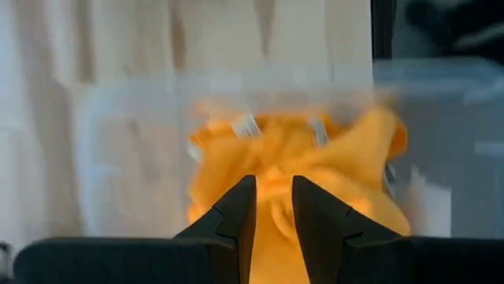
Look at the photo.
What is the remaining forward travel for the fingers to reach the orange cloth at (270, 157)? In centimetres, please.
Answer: Around 9.4cm
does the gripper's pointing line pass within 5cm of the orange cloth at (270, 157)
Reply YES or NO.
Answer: YES
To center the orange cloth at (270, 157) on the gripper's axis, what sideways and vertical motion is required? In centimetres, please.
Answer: Right 0.3cm, then down 2.5cm
